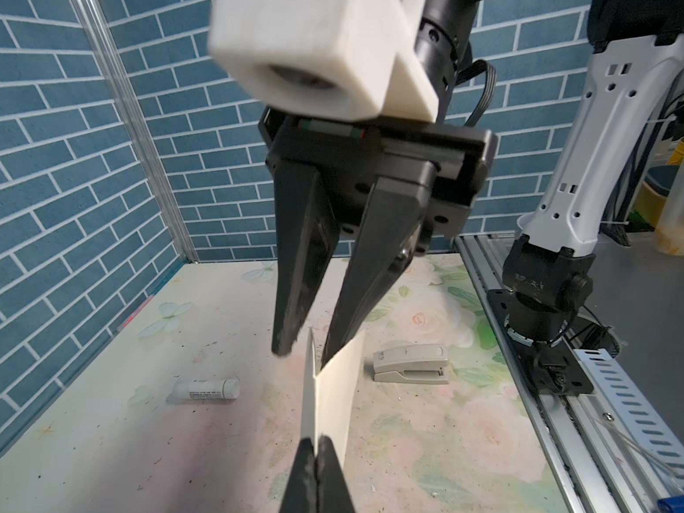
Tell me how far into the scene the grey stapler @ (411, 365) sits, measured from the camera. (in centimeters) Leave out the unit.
41.4
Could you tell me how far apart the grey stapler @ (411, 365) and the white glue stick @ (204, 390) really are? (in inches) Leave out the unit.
12.0
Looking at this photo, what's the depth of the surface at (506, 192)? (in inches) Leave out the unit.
27.5
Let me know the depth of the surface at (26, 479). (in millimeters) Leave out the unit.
333
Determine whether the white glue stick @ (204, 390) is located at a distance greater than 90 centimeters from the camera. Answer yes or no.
no
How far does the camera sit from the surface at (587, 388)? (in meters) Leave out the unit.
0.395
